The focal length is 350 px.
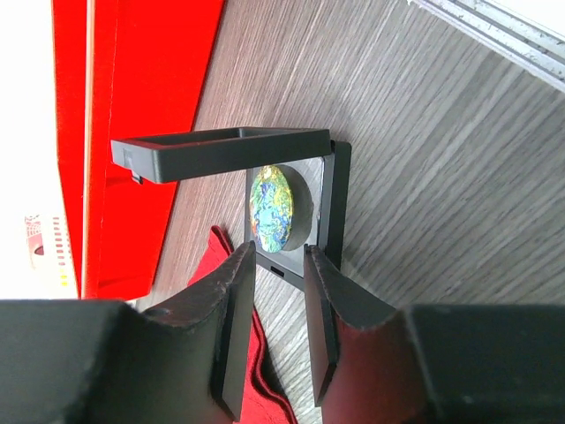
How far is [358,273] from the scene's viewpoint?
145 mm

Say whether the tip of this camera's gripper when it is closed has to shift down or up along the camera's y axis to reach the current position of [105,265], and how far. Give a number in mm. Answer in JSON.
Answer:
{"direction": "down", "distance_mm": 32}

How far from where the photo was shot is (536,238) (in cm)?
9.2

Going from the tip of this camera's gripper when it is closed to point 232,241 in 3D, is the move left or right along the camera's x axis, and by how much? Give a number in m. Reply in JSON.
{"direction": "left", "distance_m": 0.032}

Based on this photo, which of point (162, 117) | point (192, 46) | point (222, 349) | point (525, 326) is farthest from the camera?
point (162, 117)

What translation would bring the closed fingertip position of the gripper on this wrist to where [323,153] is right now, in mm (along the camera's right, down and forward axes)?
(18, -41, -13)

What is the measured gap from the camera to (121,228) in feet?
0.980

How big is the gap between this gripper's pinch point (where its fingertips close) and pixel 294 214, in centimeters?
1.9

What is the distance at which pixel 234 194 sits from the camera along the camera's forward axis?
230 mm

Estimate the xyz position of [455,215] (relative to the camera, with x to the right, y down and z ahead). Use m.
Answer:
(0.055, 0.001, 0.109)

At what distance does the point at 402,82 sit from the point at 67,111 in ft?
1.605

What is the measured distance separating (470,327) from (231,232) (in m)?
0.210

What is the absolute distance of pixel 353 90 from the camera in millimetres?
139

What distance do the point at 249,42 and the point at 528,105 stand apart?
15.5 cm

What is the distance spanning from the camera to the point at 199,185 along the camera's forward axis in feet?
0.910

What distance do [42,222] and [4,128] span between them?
140 mm

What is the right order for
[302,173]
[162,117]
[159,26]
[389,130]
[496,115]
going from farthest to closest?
[162,117] → [159,26] → [302,173] → [389,130] → [496,115]

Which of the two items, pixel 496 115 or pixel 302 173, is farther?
pixel 302 173

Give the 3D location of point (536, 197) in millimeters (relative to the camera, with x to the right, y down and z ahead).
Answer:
(67, -4, 91)

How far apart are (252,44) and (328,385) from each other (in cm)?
18.7

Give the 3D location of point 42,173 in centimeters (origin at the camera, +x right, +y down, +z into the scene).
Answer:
(-38.6, -6.1, 54.8)

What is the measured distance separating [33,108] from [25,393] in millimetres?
567

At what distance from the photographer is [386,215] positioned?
0.430 ft

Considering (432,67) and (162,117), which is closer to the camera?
(432,67)

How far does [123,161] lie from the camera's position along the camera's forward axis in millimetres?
137

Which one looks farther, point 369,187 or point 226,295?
point 369,187

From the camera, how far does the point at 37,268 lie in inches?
16.85
